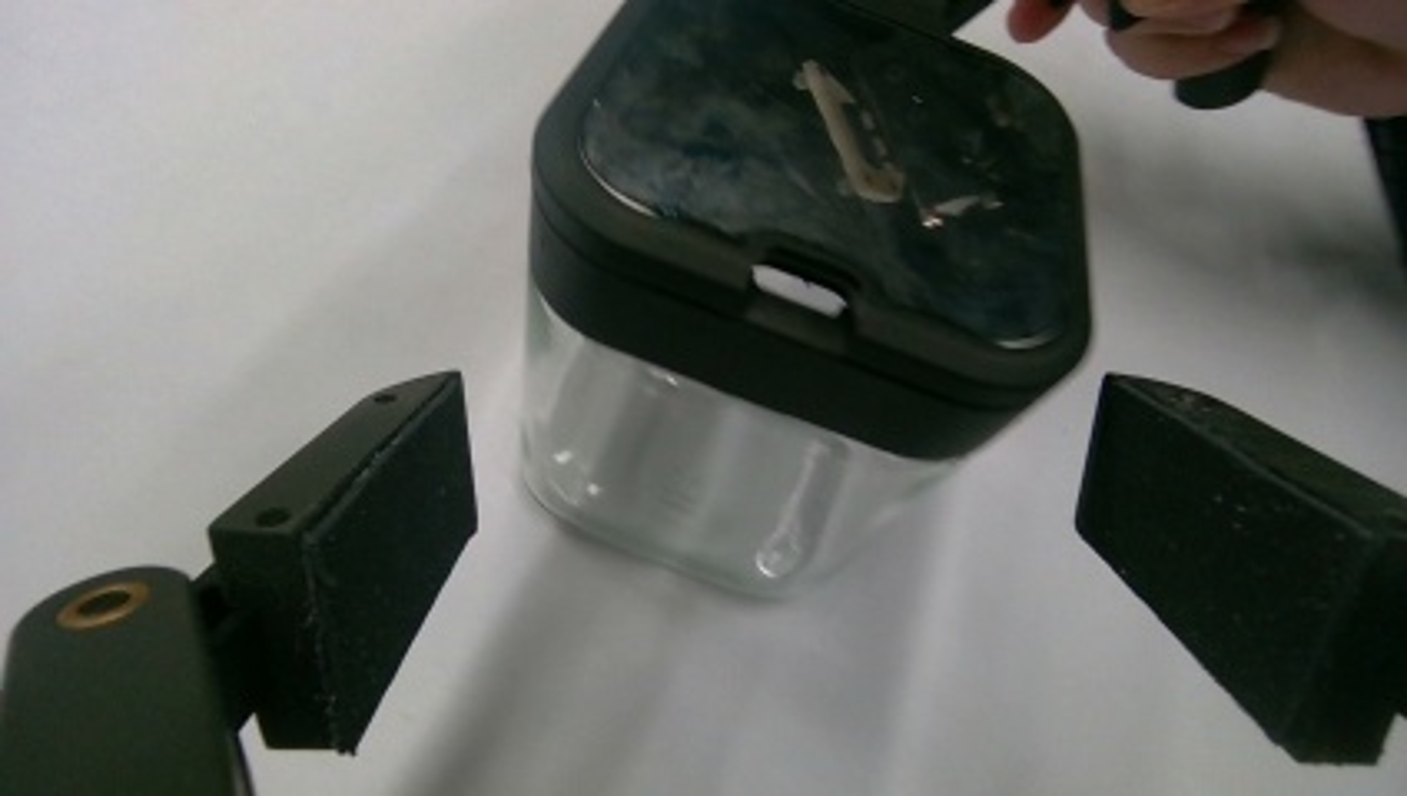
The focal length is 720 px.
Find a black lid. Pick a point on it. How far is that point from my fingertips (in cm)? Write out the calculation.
Where the fingertips would meet: pixel (768, 411), depth ~ 11.2 cm
Black lid: pixel (794, 137), depth ~ 10.0 cm
Forward = object depth - fingertip depth = 10.0 - 11.2 = -1.2 cm
Right of the fingertips ~ 0.3 cm
Down from the fingertips ~ -3.8 cm
Straight-line distance = sqrt(forward**2 + right**2 + down**2) = sqrt((-1.2)**2 + 0.3**2 + (-3.8)**2) = 4.0 cm
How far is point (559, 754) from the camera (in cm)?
12.7
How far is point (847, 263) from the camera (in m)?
0.088
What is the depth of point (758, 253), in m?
0.085
